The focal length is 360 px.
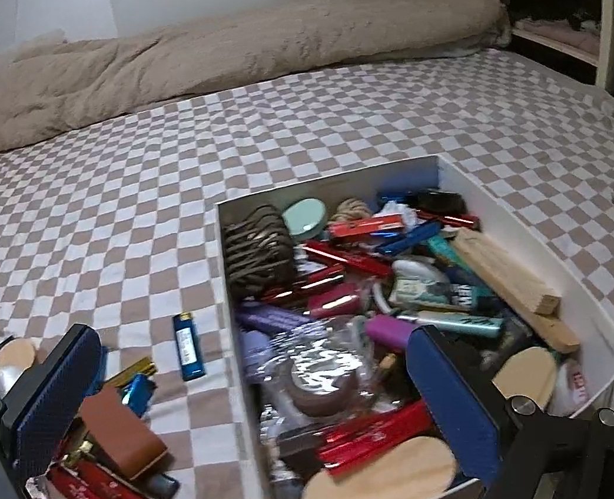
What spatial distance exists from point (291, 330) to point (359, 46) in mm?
965

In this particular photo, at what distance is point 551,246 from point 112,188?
0.735 meters

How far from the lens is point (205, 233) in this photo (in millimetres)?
494

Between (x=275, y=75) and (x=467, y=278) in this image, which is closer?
(x=467, y=278)

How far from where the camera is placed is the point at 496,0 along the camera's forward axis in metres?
0.908

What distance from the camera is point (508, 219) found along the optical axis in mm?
302

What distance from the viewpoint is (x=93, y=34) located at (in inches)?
38.42

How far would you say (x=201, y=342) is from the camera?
358 millimetres

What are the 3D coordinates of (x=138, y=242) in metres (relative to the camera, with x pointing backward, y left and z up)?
(-0.489, 0.243, 0.008)

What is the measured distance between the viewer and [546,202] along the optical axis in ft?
1.545

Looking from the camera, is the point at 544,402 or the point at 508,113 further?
the point at 508,113

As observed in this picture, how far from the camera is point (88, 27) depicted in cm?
95.1

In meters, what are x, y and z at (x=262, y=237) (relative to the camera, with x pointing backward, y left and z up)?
(-0.311, 0.038, 0.010)

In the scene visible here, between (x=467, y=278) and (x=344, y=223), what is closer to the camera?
(x=467, y=278)

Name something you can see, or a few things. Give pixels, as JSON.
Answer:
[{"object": "white box", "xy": [602, 319]}]

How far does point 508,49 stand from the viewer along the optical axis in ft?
3.467

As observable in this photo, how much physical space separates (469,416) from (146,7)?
4.585 feet

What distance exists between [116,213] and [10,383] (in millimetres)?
365
